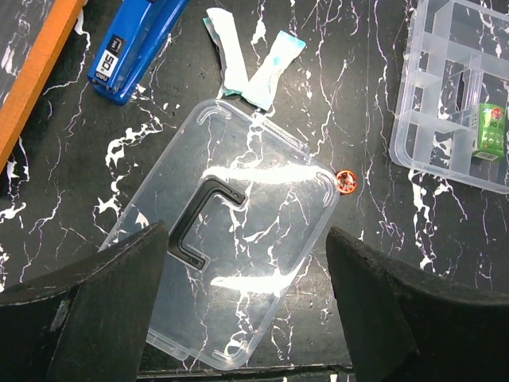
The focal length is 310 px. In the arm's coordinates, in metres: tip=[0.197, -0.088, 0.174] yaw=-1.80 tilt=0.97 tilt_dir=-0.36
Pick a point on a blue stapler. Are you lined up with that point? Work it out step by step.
Blue stapler: pixel (132, 48)
Spot straight below the gripper: (217, 226)
Error right in the picture ≈ -0.079 m
Error up in the picture ≈ 0.155 m
Picture right, in the arm's axes = (cos(yaw), sin(yaw)) = (cos(-1.80), sin(-1.80)) = (-0.227, -0.974)
Picture up, in the arm's axes = (-sin(yaw), cos(yaw)) = (0.974, -0.227)
Move = error right × picture right + error up × picture up = -0.079 × (-0.227, -0.974) + 0.155 × (0.974, -0.227) = (0.169, 0.042) m
Target = tip + move = (0.197, -0.088) + (0.169, 0.042) = (0.366, -0.046) m
Distance to move = √(0.169² + 0.042²) = 0.174 m
Lined up (within 0.02 m)? 0.174 ≥ 0.02, so no
